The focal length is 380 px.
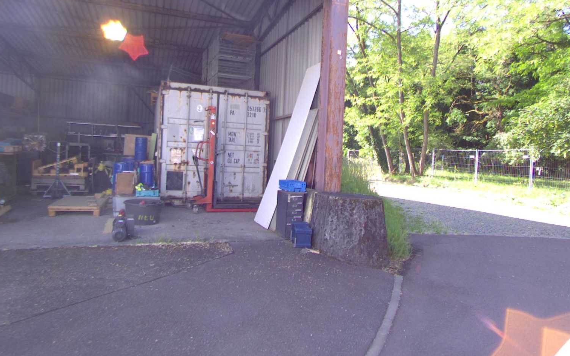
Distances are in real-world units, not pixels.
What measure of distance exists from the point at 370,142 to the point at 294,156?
2338cm

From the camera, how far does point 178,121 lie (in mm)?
7994

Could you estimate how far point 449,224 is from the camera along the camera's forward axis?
8.38 metres

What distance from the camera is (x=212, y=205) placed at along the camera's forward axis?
7678 millimetres

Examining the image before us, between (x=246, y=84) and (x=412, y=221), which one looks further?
(x=246, y=84)

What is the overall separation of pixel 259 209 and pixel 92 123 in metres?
12.9

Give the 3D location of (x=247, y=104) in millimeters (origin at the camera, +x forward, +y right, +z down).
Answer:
(8432, -849, -1606)

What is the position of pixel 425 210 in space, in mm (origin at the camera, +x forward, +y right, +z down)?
(10875, 4006, 872)

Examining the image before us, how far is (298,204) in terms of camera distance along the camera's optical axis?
226 inches

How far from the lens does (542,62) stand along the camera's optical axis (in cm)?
1915

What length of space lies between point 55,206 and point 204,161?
277cm

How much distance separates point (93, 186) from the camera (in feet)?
30.1

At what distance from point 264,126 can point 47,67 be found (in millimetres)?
12710

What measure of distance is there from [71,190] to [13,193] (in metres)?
1.29

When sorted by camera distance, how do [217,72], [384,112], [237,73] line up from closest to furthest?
[217,72], [237,73], [384,112]

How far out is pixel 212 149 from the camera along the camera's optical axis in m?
7.56

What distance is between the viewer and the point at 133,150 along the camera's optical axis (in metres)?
9.22

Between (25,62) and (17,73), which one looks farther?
(25,62)

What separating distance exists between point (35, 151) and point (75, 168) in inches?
78.8

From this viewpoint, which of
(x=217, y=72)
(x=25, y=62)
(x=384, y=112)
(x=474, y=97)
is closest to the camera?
(x=217, y=72)

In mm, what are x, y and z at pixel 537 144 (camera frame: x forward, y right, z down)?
(14422, 9564, -1233)

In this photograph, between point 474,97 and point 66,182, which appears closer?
point 66,182

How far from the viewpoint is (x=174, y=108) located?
7.91m
